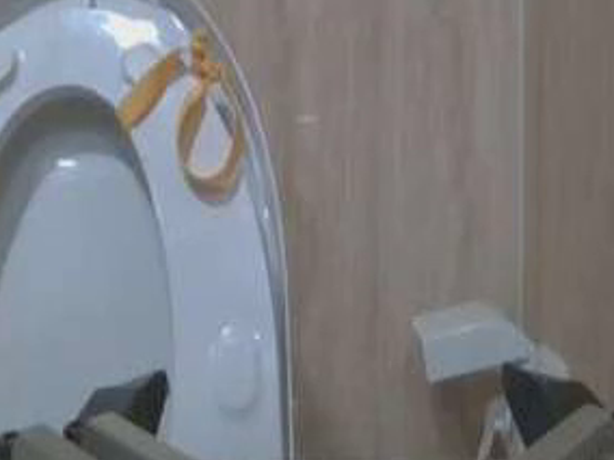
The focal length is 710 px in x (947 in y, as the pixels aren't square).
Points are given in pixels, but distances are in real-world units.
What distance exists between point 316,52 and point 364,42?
0.196ft

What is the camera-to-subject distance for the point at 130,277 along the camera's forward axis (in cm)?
60.8

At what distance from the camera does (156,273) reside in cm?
60.8

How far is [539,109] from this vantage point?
2.648 ft

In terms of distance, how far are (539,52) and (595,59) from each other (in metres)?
0.16

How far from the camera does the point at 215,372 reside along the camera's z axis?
1.731 feet

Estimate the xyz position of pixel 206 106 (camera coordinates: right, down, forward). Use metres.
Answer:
(-0.082, -0.077, 0.573)

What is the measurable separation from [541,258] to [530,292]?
46 mm

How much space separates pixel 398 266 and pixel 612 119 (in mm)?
300

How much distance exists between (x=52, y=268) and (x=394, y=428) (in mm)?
426

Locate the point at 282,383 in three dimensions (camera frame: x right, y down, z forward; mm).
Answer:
(-18, 84, 522)

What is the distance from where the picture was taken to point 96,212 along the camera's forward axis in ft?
2.02

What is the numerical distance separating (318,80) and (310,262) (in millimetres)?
167

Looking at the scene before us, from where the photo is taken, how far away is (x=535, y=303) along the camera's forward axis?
808 millimetres

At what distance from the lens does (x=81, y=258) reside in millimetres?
611

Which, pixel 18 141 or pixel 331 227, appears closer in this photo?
pixel 18 141

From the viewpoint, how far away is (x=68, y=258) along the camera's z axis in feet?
2.00

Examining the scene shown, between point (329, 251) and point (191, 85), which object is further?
point (329, 251)

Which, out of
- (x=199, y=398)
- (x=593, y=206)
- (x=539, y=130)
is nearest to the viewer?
(x=199, y=398)

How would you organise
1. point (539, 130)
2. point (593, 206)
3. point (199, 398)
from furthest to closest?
point (539, 130) → point (593, 206) → point (199, 398)

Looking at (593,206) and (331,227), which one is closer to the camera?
(593,206)

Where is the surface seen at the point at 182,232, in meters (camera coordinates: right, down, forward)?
(-0.099, 0.000, 0.559)

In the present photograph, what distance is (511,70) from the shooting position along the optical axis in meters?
0.85
